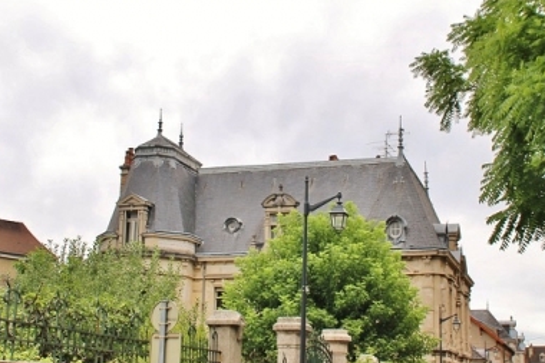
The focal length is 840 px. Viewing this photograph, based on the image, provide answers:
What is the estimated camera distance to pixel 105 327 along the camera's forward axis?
37.6 feet

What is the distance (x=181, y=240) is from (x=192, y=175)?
6.13m

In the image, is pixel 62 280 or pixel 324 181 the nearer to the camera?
pixel 62 280

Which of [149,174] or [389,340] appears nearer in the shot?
[389,340]

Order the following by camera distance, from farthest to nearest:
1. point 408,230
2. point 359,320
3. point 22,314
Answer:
point 408,230, point 359,320, point 22,314

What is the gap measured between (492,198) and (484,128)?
847 millimetres

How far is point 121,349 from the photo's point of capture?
462 inches

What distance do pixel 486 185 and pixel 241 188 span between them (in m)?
43.2

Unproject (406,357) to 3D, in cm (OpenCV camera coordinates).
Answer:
(499, 656, 3124)

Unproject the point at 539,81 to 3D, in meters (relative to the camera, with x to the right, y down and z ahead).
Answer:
(2.37, -0.89, 7.42)

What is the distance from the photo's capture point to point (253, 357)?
54.9ft

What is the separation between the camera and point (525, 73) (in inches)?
297

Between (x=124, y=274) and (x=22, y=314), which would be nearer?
(x=22, y=314)

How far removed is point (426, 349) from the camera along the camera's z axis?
106 feet

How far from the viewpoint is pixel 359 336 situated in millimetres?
30491

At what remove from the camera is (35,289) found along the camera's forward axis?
29814 millimetres

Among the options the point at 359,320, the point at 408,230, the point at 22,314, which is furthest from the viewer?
the point at 408,230

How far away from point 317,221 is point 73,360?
2268 centimetres

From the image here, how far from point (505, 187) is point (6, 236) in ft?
172

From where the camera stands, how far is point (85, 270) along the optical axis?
3152 centimetres

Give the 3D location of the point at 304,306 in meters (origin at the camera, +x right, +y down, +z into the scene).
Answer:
(0.67, 2.58, 17.44)

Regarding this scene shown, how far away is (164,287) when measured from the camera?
108 feet

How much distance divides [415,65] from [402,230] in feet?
124
